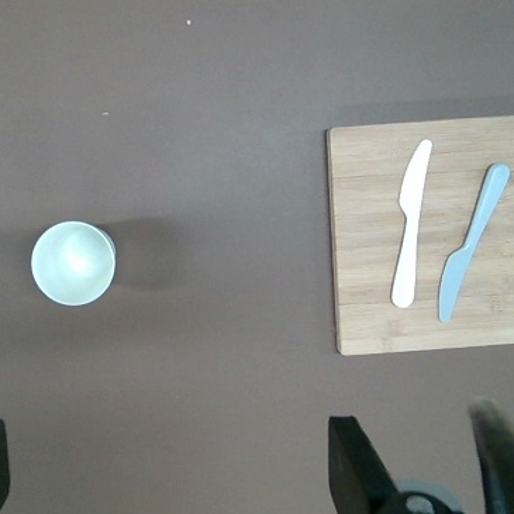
depth from camera for the cup at pixel x=73, y=257 55.8 cm
The cup at pixel x=73, y=257 left of the gripper? yes
